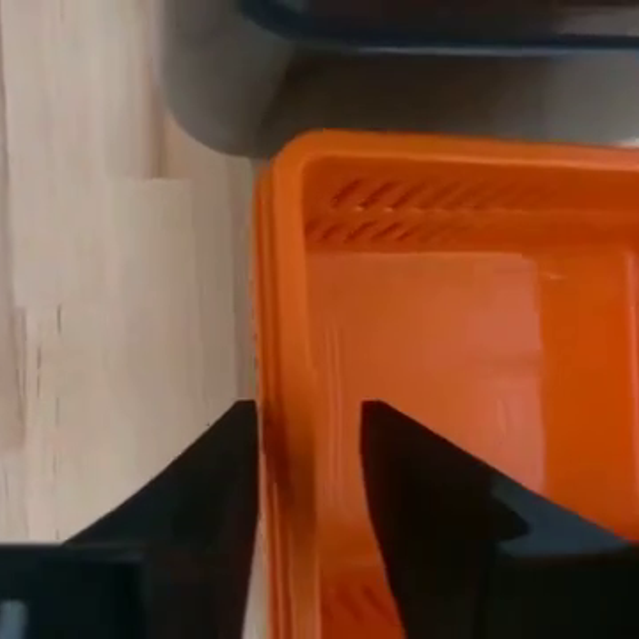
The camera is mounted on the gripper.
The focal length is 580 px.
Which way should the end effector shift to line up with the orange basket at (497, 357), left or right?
Right.
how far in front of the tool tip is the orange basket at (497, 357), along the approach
Approx. 77 millimetres.
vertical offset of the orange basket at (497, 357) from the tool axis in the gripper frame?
Down 21 millimetres.
